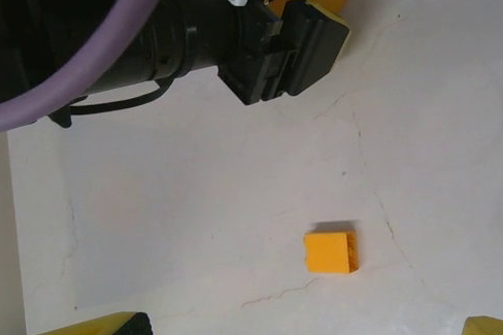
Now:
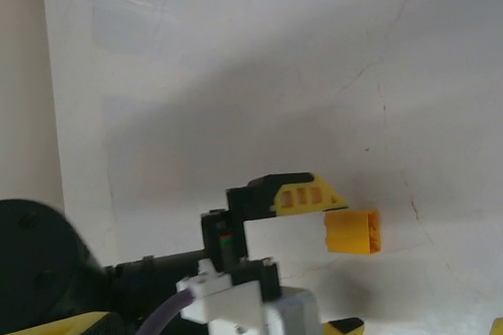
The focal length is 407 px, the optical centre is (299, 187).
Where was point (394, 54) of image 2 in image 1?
[368, 84]
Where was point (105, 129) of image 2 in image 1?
[66, 150]
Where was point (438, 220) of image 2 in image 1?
[412, 238]
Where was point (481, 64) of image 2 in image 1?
[449, 96]
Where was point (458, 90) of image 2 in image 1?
[428, 119]
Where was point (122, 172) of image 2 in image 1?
[85, 195]
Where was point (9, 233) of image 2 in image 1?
moved
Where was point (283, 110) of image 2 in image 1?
[260, 135]
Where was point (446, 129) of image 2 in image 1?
[418, 154]
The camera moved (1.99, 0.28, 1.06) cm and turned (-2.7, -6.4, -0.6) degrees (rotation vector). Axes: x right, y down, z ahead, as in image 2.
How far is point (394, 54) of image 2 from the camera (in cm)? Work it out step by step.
Match in image 1: (368, 84)
Lens distortion: small
With the camera's turn undone = (368, 84) rotated by (2.7, 6.4, 0.6) degrees = (418, 61)
Disparity in x = 418 - 394 = 24 px
Pixels from centre = 418 - 299 = 119 px
Depth = (focal length × move right - pixels from centre × move ahead) / disparity = (407 × 1.99 - 119 × 1.06) / 24 = (809.93 - 126.14) / 24 = 683.79 / 24 = 28.5 cm
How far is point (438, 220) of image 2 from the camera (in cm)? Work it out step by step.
Match in image 1: (412, 238)
Lens distortion: small
With the camera's turn undone = (412, 238) rotated by (2.7, 6.4, 0.6) degrees = (462, 222)
Disparity in x = 462 - 438 = 24 px
Pixels from centre = 462 - 299 = 163 px
Depth = (focal length × move right - pixels from centre × move ahead) / disparity = (407 × 1.99 - 163 × 1.06) / 24 = (809.93 - 172.78) / 24 = 637.15 / 24 = 26.5 cm
